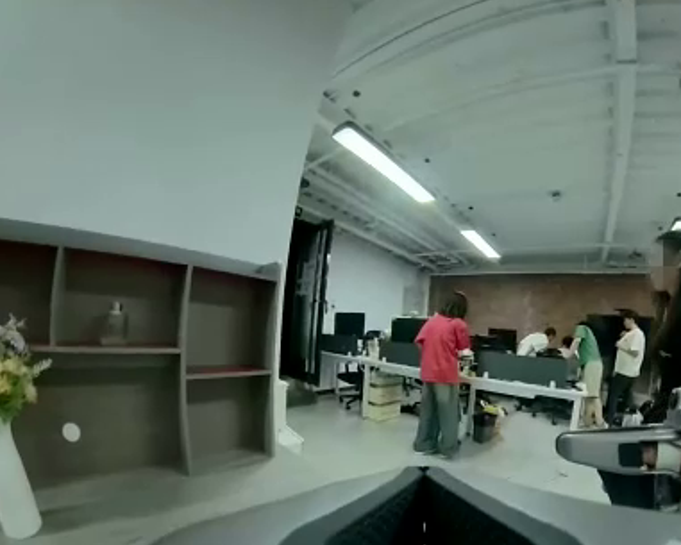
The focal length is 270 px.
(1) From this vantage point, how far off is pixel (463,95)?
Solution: Roughly 1.76 meters
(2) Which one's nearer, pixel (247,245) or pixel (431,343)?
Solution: Pixel (247,245)
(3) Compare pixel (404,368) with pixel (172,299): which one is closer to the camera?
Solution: Pixel (172,299)
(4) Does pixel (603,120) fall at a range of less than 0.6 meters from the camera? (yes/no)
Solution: No
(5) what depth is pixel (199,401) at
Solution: Roughly 0.75 meters
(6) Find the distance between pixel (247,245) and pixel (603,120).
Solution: Roughly 2.50 meters
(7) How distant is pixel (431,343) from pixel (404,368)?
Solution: Roughly 0.72 meters
